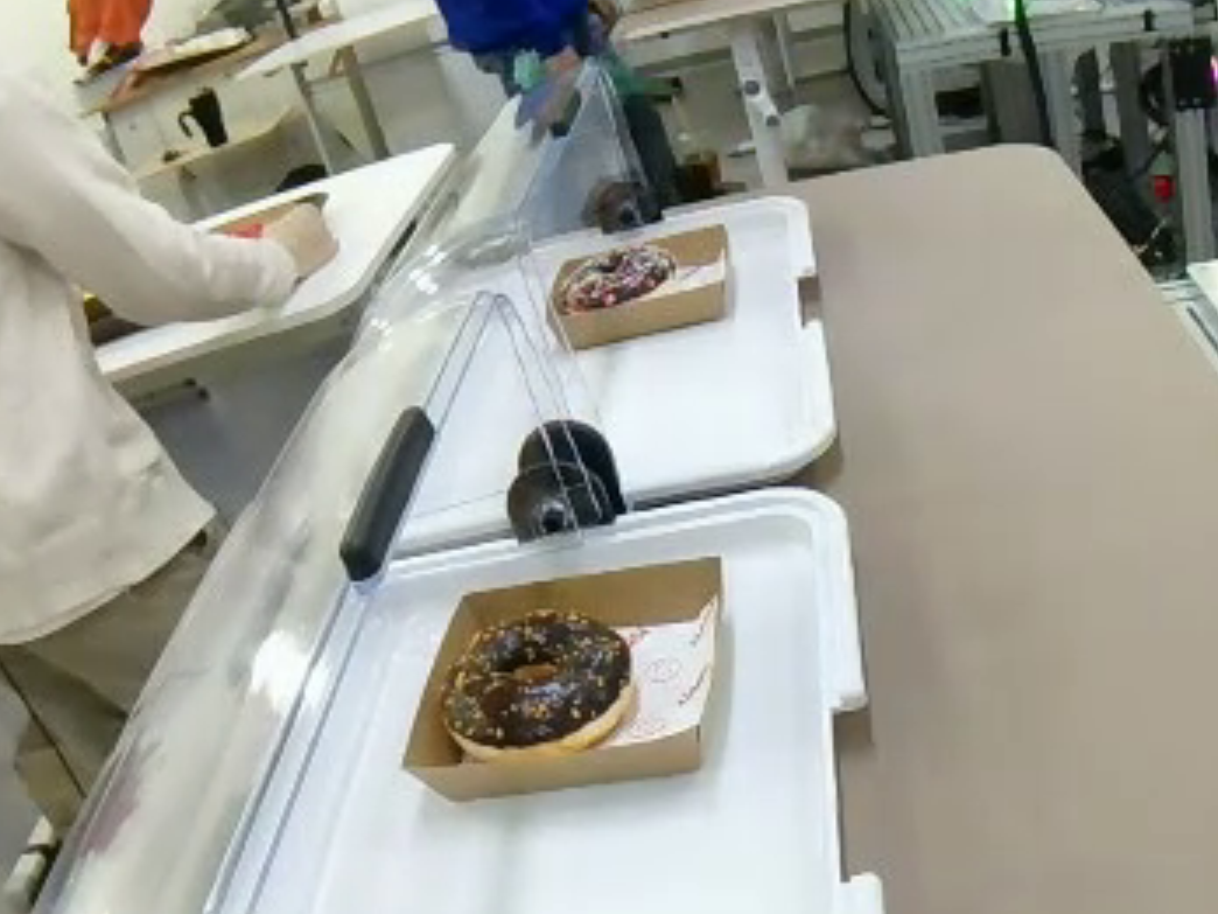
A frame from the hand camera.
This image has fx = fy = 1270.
1. For a two-finger grasp, how wide is the chocolate donut located at (540, 681)? Measure in millimeters. Reply in plain English.
It's about 89 millimetres across.
